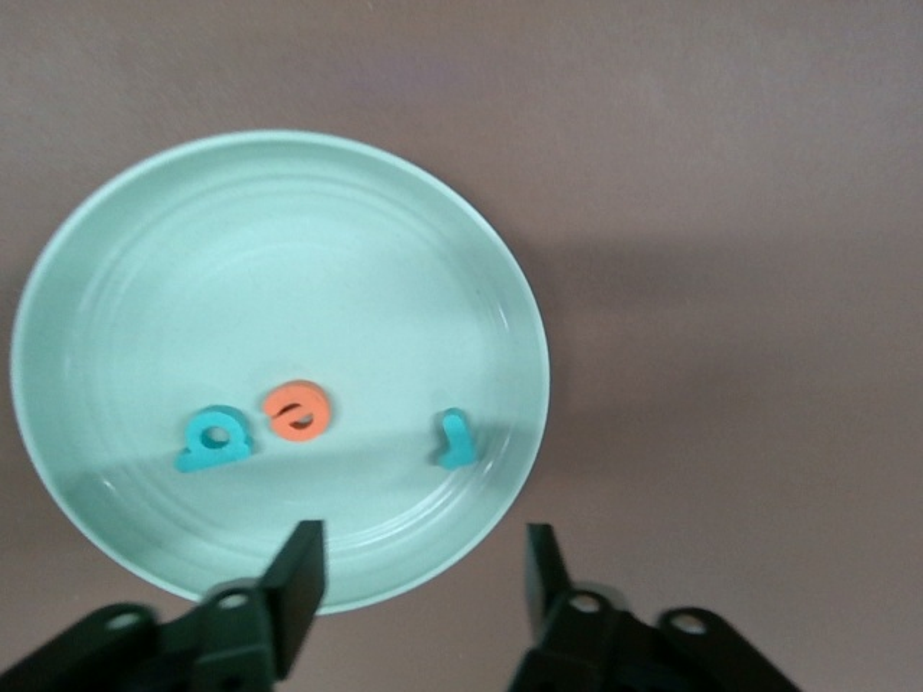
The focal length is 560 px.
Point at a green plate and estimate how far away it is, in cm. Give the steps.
Location: (144, 232)
Opposite edges: (12, 340), (548, 399)
Apparent size = sqrt((548 - 12)^2 + (399 - 340)^2) = 539 px
Physical size ≈ 19.5 cm
Distance = focal length * physical size / apparent size = 560 * 19.5 / 539 = 20.3 cm
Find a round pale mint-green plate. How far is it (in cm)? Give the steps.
Location: (276, 247)
Opposite edges: (12, 340), (548, 399)
Apparent size = sqrt((548 - 12)^2 + (399 - 340)^2) = 539 px
Physical size ≈ 19.5 cm
Distance = focal length * physical size / apparent size = 560 * 19.5 / 539 = 20.3 cm
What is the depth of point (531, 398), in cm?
23.3
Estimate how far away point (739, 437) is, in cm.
27.9
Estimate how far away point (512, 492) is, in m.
0.239
